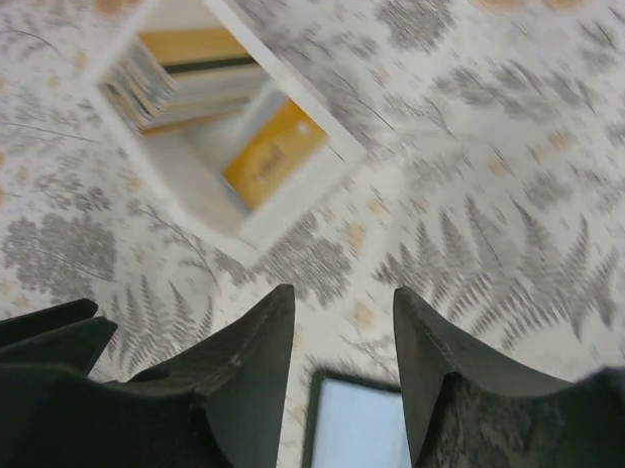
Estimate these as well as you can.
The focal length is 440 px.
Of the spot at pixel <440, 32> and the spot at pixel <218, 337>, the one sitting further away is the spot at pixel <440, 32>.
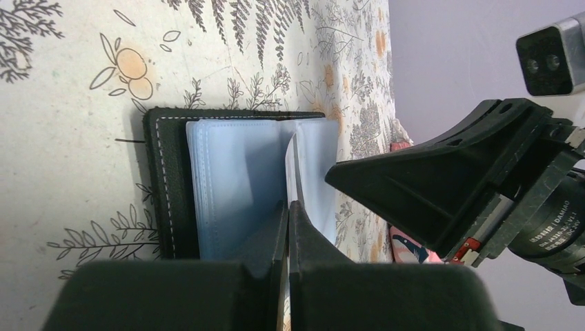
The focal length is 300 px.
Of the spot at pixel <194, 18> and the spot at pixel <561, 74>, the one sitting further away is the spot at pixel <561, 74>.
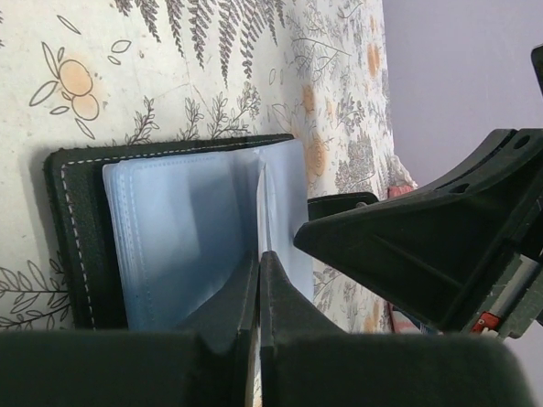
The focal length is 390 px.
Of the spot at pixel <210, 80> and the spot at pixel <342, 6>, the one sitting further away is the spot at pixel <342, 6>.
